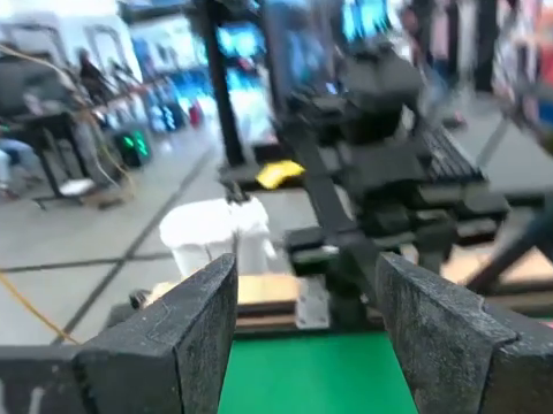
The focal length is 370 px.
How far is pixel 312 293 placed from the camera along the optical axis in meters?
0.613

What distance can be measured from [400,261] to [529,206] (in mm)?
765

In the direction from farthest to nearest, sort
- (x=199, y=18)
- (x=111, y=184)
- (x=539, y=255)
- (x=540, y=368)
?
(x=111, y=184) → (x=199, y=18) → (x=539, y=255) → (x=540, y=368)

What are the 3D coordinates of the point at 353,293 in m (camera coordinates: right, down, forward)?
(0.111, 0.127, 0.542)

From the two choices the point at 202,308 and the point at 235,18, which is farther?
the point at 235,18

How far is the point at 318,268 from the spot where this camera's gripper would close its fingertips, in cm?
22.9

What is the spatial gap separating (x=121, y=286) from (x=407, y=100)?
2322 mm

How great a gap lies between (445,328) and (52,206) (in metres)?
4.321

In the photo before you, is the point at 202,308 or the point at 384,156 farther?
the point at 384,156

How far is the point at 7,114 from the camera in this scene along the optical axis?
137.88 inches

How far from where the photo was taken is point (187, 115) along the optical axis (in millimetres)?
4955

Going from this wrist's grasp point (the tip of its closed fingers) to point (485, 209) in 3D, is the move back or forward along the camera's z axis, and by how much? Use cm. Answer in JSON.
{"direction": "forward", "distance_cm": 20.0}

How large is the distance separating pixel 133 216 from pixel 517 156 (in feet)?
9.654

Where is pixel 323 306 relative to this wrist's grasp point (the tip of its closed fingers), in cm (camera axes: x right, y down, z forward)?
(6.3, 13.6, 47.4)

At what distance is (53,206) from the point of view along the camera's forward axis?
3.728 meters

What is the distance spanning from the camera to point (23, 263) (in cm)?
271.3

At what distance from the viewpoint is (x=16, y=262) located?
2.748 m

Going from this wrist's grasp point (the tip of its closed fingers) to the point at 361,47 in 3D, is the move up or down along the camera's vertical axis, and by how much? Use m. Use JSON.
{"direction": "up", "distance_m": 0.162}

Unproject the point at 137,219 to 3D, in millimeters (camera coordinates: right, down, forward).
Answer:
(-1164, 102, 3122)

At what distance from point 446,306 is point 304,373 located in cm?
47.4

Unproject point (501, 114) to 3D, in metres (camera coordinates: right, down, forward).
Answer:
(0.693, -0.285, 1.143)

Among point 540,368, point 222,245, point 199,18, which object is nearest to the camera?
point 540,368

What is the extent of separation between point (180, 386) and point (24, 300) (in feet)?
8.941

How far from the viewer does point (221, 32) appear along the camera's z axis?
81.5 centimetres

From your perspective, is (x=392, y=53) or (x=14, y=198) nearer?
(x=392, y=53)

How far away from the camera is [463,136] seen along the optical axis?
1030mm

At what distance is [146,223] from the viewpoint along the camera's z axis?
9.913ft
